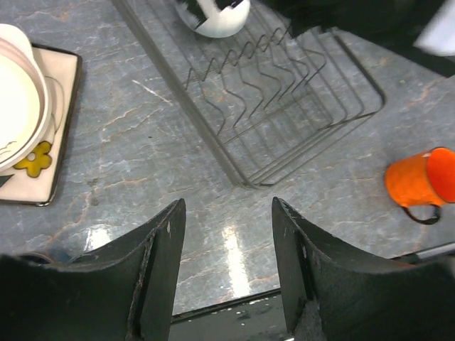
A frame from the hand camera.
Is the gripper's left side, from the camera's view, the side facing the mug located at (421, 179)?
A. yes
B. no
B
To get farther from the mug, which way should the gripper slide sideways in the camera's view, left or right?
A. right
B. left
B
